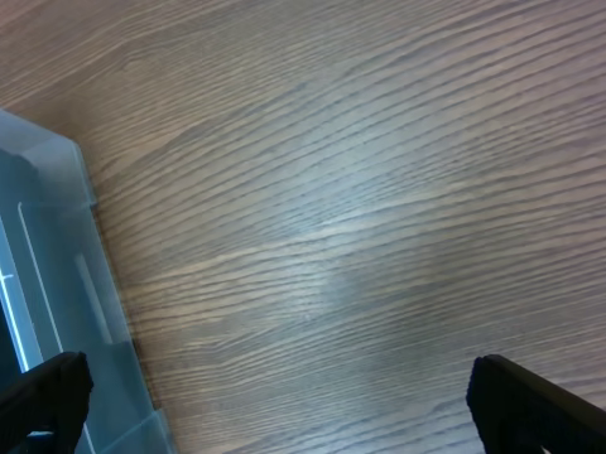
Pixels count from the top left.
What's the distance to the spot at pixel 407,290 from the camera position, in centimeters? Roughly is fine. 34 centimeters
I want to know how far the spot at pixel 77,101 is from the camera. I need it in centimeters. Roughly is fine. 39 centimeters
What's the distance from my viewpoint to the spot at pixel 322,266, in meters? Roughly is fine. 0.35 meters
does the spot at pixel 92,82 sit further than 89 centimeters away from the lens no
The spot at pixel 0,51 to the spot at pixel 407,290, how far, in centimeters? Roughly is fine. 47 centimeters
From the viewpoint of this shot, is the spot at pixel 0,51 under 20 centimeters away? no
